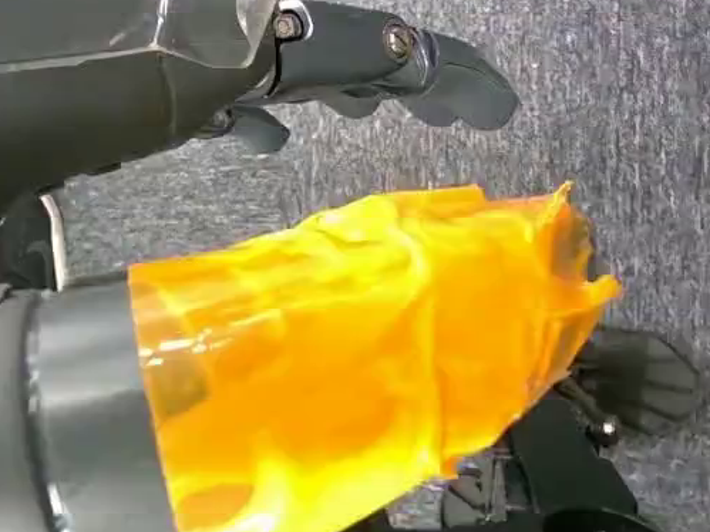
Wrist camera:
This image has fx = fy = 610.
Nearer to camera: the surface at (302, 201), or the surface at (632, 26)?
the surface at (632, 26)
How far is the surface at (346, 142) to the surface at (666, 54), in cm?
~29.8 cm
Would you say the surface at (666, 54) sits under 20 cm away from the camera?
no
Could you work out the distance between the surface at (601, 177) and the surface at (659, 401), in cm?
~18.8 cm
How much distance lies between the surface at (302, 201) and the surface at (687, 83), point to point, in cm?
~37.5 cm
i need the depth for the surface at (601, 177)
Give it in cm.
~49.6 cm
